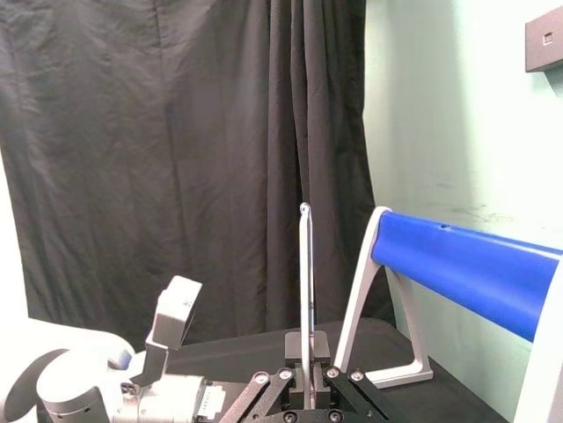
### Determine whether the surface at x=406, y=81 is positioned farther from the camera than the surface at x=105, y=92.
Nope

### Determine whether the surface at x=50, y=137 is positioned farther from the camera than the surface at x=290, y=302.
Yep

### Estimate the camera's range to the surface at x=125, y=52.
The distance from the camera to the surface at x=125, y=52 is 119 centimeters.

### What depth does the camera see the surface at x=79, y=326 at?
The distance between the lens and the surface at x=79, y=326 is 135 centimeters.

### Guess how far the surface at x=72, y=254 is from the lens.
The distance from the camera to the surface at x=72, y=254 is 132 centimeters.

